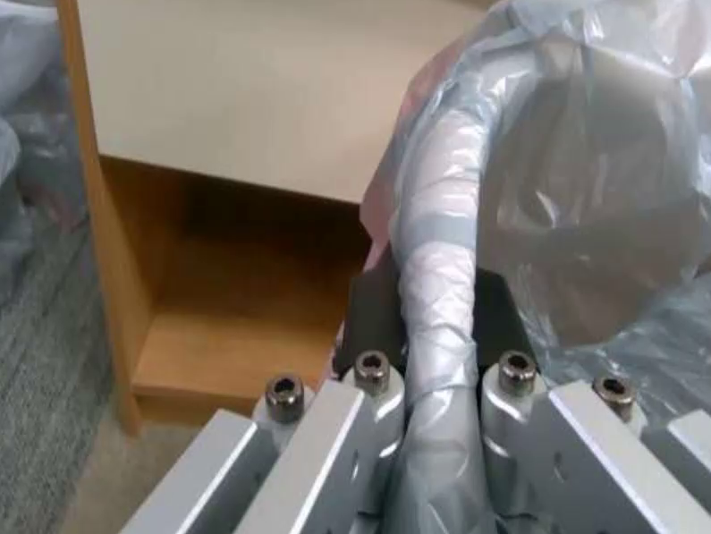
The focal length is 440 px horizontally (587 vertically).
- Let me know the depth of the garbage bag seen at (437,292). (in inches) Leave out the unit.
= 4.1
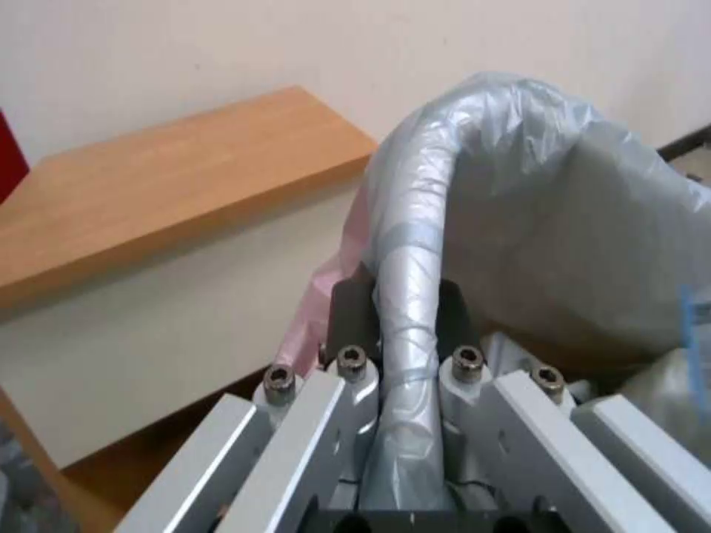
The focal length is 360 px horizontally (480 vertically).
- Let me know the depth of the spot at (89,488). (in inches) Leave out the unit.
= 16.2
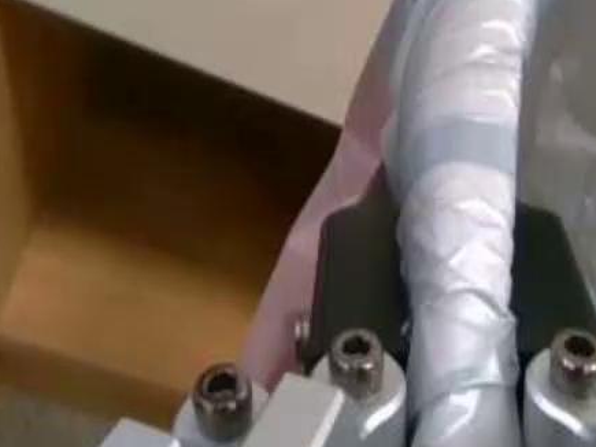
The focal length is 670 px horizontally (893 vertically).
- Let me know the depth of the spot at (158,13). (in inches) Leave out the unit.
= 12.2
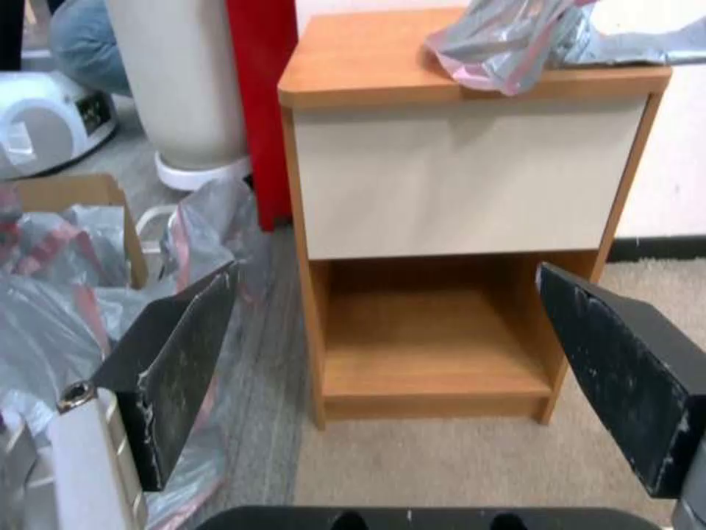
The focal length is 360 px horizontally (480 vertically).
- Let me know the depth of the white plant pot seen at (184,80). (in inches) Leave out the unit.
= 34.8
